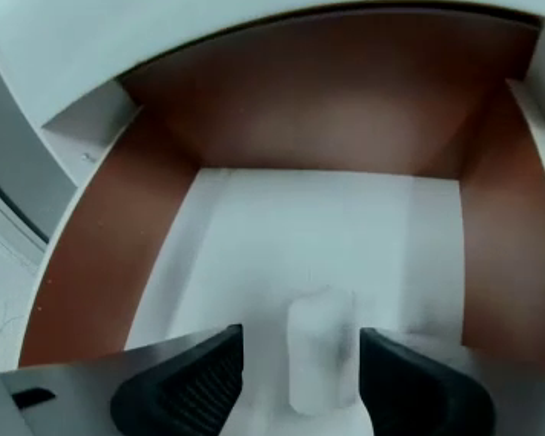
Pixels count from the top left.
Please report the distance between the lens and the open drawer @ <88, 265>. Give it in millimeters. 143 millimeters
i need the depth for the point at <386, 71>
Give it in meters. 0.091 meters
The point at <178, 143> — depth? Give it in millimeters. 197 millimeters
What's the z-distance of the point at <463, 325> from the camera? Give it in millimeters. 113 millimeters
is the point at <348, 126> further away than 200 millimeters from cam nope
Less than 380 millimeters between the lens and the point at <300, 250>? yep
